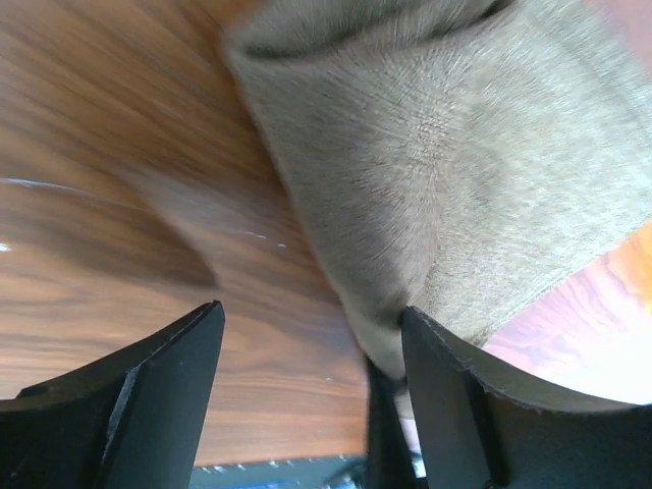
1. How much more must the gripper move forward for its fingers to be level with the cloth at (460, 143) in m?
approximately 0.035 metres
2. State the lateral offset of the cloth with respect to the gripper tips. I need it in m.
right 0.052 metres
